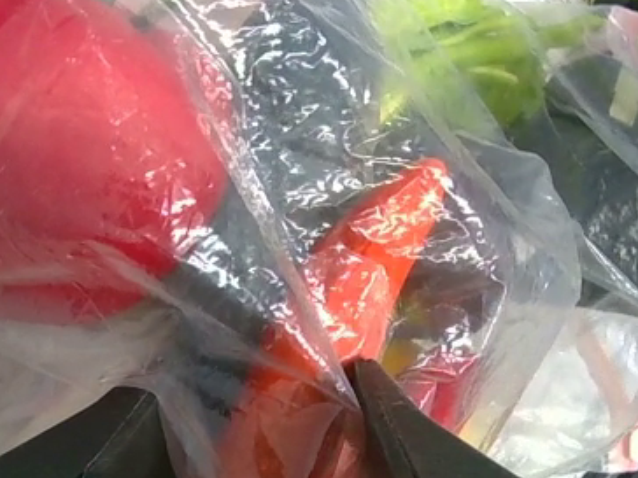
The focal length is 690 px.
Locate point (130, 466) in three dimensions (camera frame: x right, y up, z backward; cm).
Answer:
(-2.3, -2.8, -8.2)

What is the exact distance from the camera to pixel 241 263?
0.429 feet

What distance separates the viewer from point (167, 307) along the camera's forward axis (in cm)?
12.9

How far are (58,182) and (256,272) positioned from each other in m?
0.04

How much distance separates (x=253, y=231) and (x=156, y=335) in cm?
2.8

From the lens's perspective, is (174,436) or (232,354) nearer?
(174,436)

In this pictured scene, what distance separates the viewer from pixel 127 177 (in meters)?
0.12

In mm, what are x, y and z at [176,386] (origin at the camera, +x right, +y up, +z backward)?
(-26, -27, -122)

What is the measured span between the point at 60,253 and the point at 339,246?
59 mm

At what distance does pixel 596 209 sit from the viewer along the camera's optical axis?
0.24m

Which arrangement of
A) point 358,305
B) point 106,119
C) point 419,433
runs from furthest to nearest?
point 358,305, point 106,119, point 419,433

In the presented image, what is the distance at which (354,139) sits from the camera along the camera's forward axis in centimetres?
17.1

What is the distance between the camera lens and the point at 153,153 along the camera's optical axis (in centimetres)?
12.4

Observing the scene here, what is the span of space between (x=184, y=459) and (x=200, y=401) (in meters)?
0.01

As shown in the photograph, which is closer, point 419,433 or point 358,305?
point 419,433

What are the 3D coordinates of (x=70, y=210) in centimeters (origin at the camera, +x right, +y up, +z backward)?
(-4.3, 0.5, -11.8)

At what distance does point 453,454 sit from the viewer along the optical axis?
0.295ft

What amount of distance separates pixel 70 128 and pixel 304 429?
0.228ft

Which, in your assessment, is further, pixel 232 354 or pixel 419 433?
pixel 232 354

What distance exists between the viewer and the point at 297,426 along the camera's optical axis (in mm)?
128

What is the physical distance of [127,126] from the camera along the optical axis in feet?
0.40

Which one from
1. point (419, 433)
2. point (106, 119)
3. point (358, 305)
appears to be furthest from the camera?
point (358, 305)

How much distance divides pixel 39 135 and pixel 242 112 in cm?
5.0
